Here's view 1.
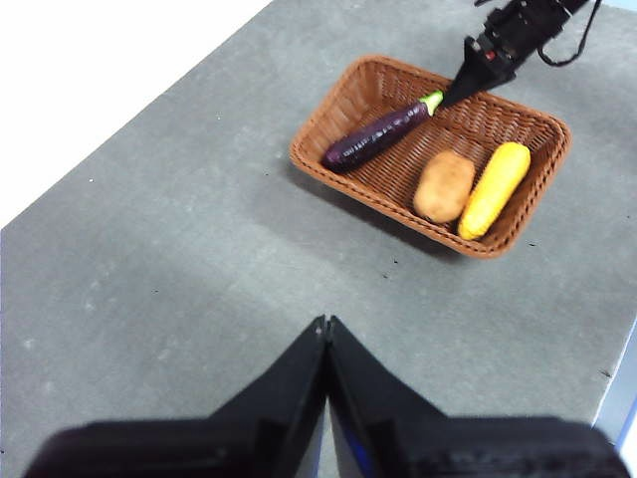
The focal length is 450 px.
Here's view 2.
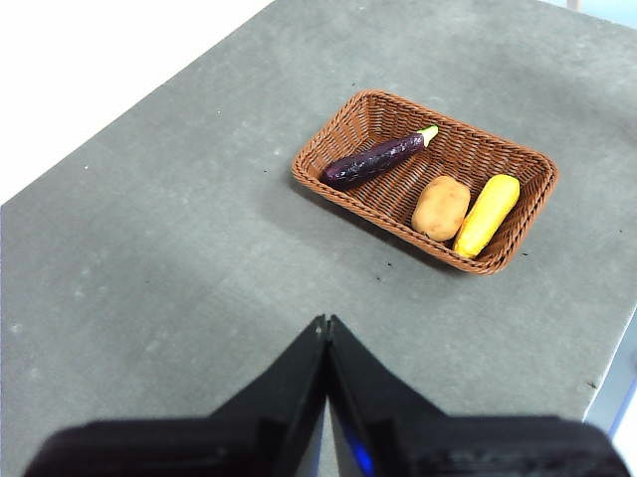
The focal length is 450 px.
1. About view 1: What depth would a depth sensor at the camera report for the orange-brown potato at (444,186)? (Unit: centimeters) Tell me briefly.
Depth: 54.5 cm.
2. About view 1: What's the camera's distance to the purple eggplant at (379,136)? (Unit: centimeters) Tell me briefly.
58.6 cm or so.
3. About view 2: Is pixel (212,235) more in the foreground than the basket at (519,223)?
Nope.
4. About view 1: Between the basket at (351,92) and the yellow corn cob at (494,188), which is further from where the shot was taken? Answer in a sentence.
That's the basket.
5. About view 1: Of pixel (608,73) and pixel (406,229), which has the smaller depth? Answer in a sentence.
Pretty sure it's pixel (406,229).
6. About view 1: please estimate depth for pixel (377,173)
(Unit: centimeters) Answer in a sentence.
The camera is 62.1 cm from pixel (377,173).
